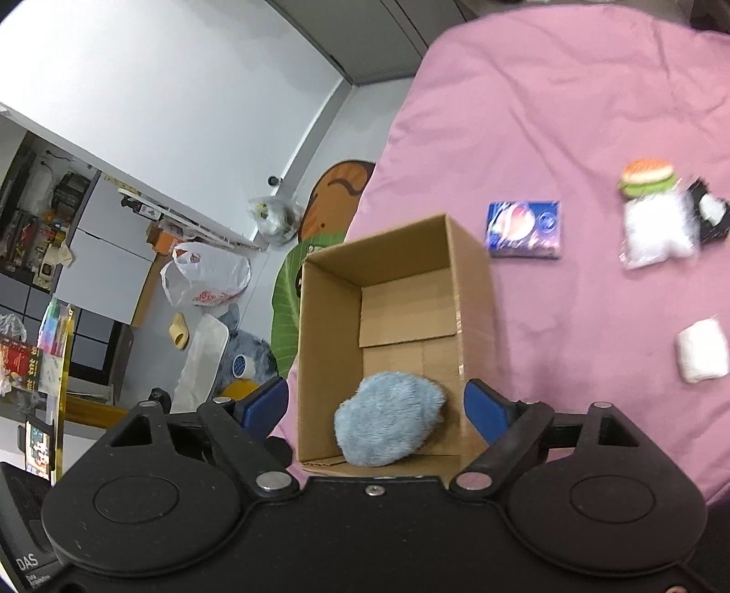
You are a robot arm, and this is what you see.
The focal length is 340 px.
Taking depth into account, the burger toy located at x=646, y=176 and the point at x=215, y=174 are 128.2 cm apart.
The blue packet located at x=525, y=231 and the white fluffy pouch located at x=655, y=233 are 12.4 cm apart.
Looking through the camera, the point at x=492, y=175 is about 34.4 cm away.
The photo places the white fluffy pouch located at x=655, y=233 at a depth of 20.7 cm.
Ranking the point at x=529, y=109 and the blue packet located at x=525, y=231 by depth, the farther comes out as the point at x=529, y=109.
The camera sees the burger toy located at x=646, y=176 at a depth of 21.8 cm.
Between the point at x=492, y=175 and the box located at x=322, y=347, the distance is 25.9 cm.
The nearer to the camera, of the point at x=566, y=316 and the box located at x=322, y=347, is the point at x=566, y=316.
